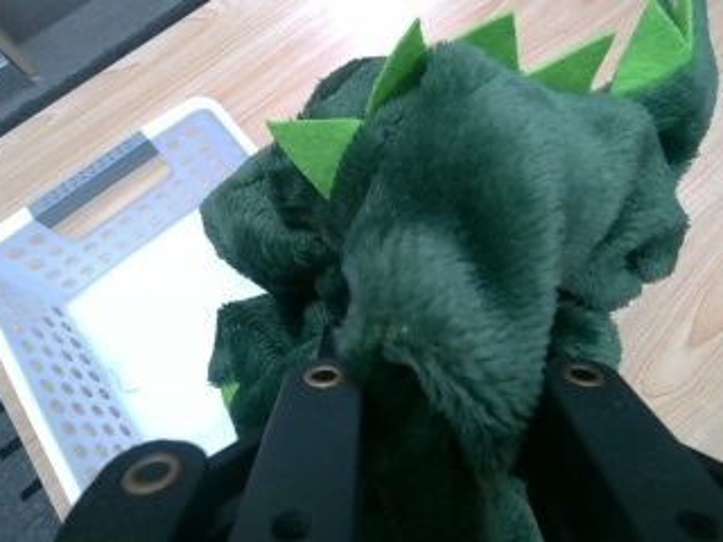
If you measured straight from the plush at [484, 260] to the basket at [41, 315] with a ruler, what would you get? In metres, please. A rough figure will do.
About 0.32 metres apart.
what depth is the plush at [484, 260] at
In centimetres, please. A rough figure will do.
Depth: 7 centimetres.
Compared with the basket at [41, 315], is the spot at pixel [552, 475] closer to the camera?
yes
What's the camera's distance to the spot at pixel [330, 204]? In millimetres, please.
98 millimetres.
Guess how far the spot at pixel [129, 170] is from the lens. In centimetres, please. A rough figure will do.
It's 30 centimetres away.
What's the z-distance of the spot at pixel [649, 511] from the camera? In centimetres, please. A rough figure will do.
Around 5 centimetres.
